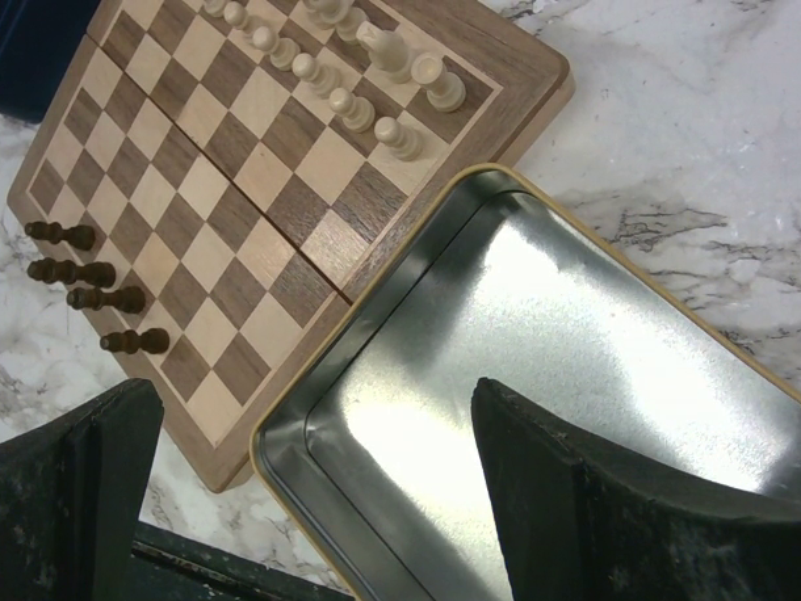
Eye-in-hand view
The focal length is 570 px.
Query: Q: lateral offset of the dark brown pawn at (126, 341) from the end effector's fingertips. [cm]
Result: 11.2 to the left
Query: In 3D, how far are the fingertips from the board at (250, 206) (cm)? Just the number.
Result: 19.1
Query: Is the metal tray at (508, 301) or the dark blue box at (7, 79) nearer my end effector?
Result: metal tray
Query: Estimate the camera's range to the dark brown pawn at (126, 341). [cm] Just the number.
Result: 32.5
